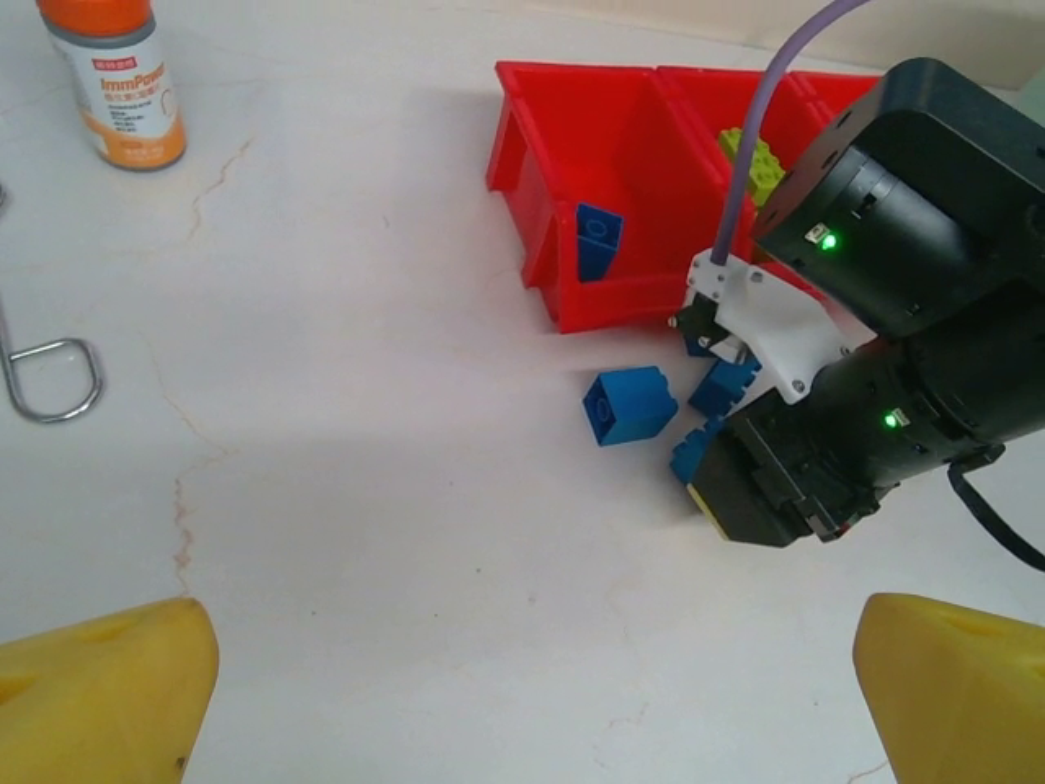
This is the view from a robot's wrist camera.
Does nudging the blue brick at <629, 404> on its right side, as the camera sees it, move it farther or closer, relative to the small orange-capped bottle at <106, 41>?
closer
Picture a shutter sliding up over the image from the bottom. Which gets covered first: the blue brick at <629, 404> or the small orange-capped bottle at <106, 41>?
the blue brick
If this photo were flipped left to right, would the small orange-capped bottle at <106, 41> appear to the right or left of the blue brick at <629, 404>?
right
